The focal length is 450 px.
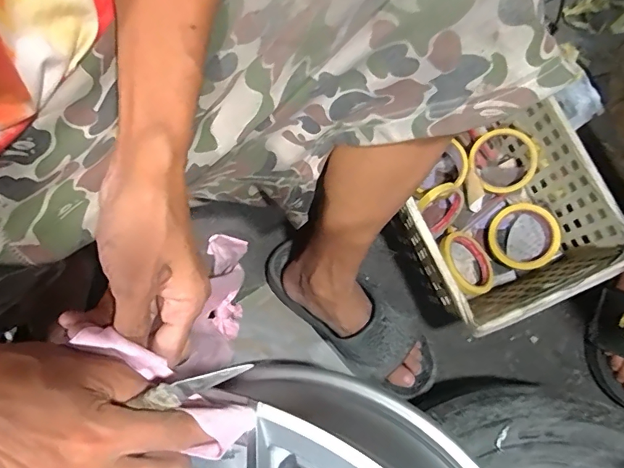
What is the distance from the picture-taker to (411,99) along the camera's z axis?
0.313m

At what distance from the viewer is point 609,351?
2.062 ft

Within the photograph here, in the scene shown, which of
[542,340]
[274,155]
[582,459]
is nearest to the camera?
[274,155]

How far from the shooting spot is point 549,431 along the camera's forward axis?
500 mm

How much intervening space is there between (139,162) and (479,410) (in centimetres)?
45.4

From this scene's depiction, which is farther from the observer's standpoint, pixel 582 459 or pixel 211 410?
pixel 582 459

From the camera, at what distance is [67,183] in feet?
1.038

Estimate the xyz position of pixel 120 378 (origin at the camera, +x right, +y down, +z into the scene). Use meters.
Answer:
(-0.113, 0.085, 0.270)

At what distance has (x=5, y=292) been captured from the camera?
33.5 cm

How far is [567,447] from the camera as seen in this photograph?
49.5cm

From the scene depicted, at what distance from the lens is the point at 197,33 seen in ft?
0.943

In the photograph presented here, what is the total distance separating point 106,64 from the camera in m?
0.329

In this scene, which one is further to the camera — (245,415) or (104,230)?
(245,415)

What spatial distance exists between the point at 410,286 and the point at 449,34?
47.0 centimetres

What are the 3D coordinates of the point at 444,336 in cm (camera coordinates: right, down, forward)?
(19.3, 15.0, 65.6)

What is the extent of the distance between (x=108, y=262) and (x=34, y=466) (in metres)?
0.110

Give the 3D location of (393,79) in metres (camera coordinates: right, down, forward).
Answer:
(0.055, -0.103, 0.301)

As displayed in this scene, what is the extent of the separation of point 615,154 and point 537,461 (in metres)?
0.503

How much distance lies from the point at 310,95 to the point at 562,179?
0.470 m

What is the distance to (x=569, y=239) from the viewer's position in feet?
2.135

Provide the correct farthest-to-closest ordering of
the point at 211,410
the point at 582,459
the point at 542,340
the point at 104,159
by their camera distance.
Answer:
the point at 542,340
the point at 582,459
the point at 104,159
the point at 211,410

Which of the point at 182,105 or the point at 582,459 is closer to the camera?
the point at 182,105

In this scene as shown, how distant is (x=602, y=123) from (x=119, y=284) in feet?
2.572
